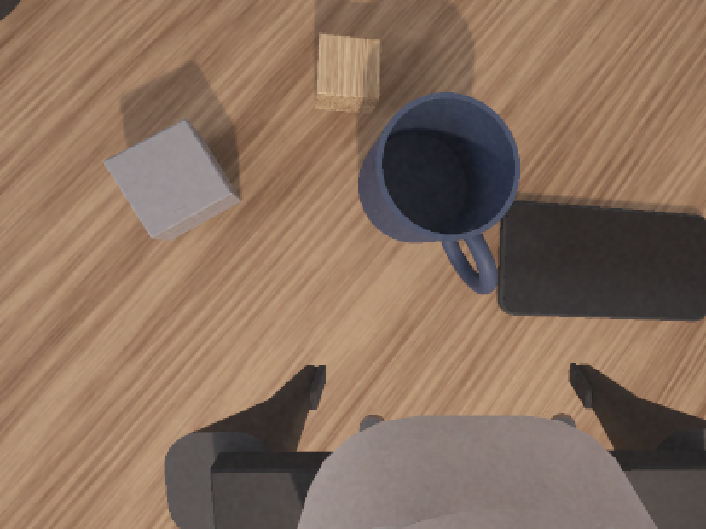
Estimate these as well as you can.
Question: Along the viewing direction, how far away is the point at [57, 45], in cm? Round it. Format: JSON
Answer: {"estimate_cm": 33}

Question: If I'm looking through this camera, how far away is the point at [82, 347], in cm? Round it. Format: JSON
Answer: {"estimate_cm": 34}

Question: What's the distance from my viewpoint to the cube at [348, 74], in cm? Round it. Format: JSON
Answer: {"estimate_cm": 31}

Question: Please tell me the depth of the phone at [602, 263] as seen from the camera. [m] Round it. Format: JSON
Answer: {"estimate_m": 0.36}

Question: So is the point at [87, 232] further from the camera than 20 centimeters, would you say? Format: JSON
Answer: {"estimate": true}

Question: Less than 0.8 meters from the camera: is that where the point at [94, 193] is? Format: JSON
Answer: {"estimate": true}

